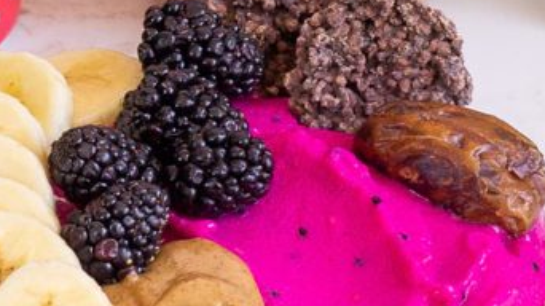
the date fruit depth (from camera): 24.9 in
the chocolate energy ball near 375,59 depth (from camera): 26.2 in
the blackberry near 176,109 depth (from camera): 24.9 in
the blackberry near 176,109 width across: 0.8 in
